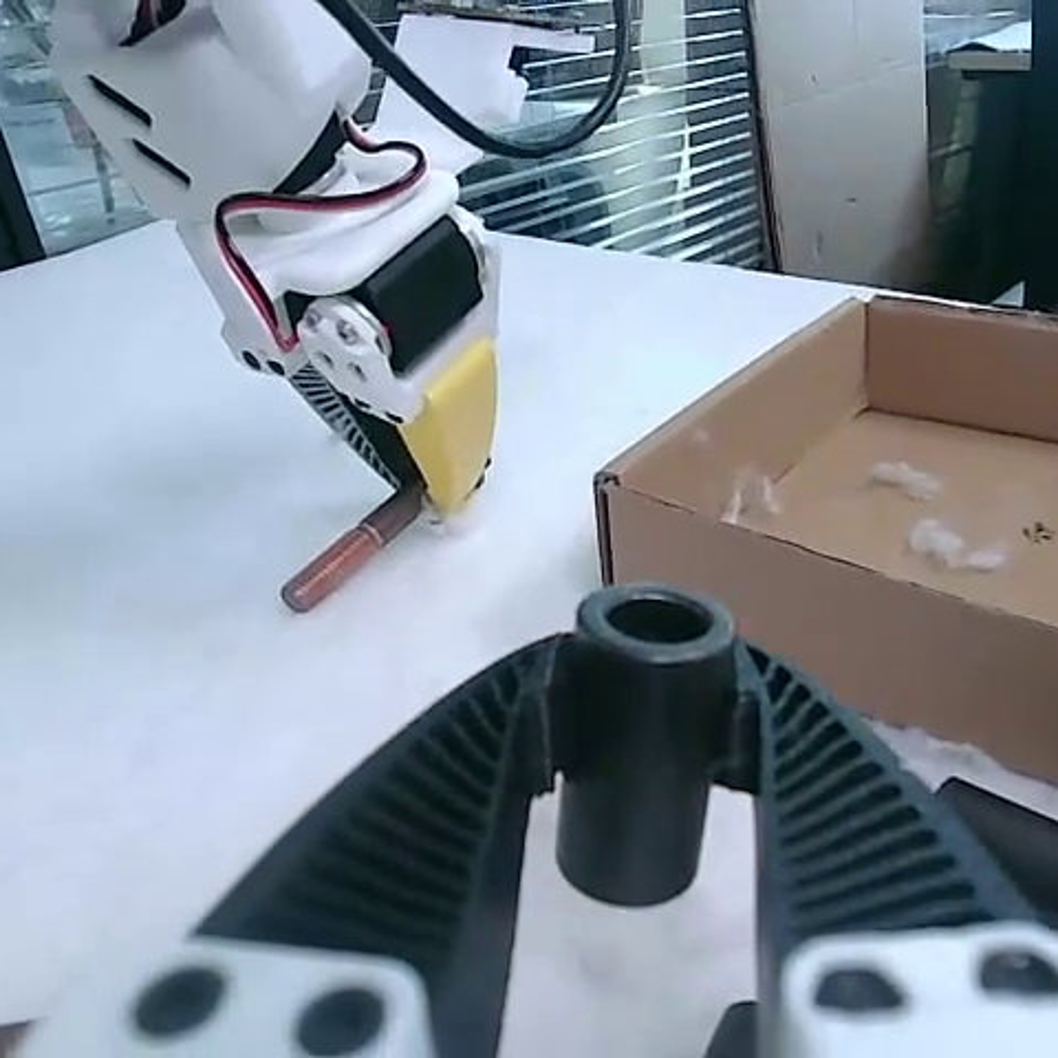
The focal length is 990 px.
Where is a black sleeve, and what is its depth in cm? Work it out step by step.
Location: (644, 739)
Endpoints: (643, 587), (643, 907)
Size in pixels = 907 - 587 = 320 px
Physical size ≈ 4.2 cm
Distance = focal length * physical size / size in pixels = 990 * 4.2 / 320 = 13.0 cm
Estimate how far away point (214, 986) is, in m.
0.073
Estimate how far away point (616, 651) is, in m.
0.118
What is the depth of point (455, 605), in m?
0.280
